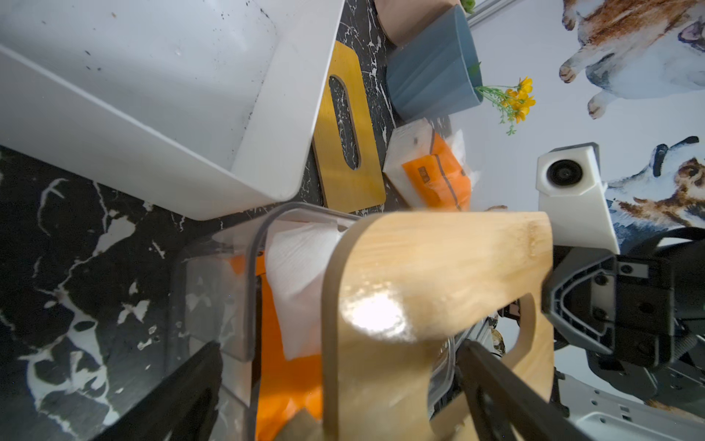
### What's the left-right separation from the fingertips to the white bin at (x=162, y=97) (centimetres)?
left 12.0 cm

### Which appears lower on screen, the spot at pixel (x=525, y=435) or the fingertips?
the spot at pixel (x=525, y=435)

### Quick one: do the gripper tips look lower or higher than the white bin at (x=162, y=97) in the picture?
lower

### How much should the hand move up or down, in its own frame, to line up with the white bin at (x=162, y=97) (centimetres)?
up 8.0 cm

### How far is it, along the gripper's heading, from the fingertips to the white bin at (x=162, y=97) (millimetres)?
115 mm

